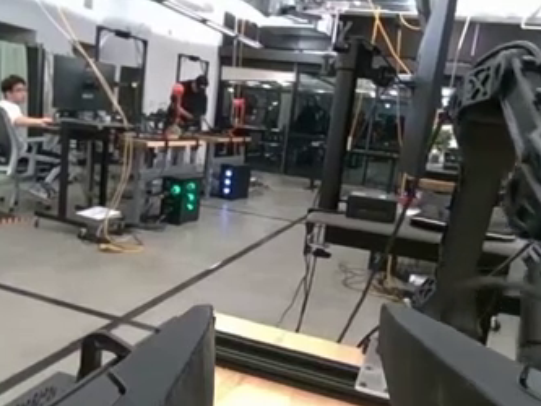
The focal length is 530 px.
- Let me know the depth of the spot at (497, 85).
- Approximately 18.5 in.
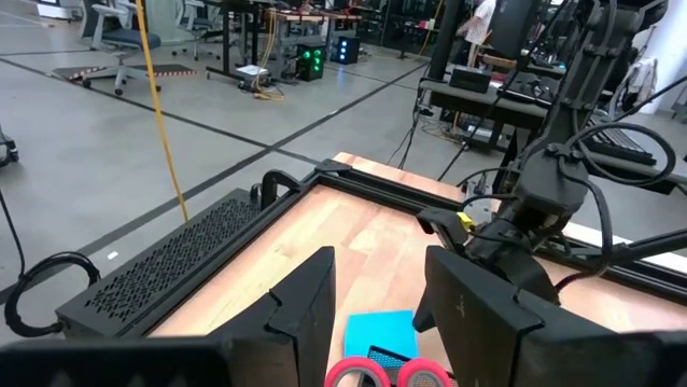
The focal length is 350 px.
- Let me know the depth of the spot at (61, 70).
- Approximately 140.1 in.
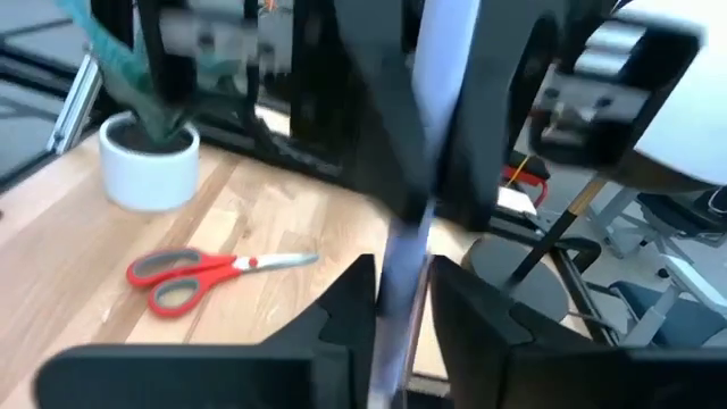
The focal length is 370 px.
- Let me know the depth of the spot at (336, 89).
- Approximately 5.0 in.
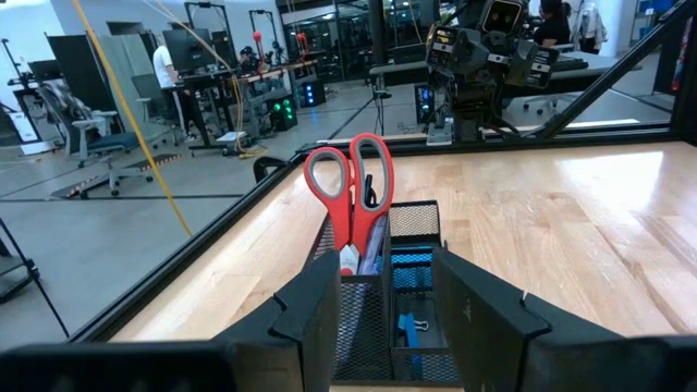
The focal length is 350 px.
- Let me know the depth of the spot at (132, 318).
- Approximately 14.3 in.
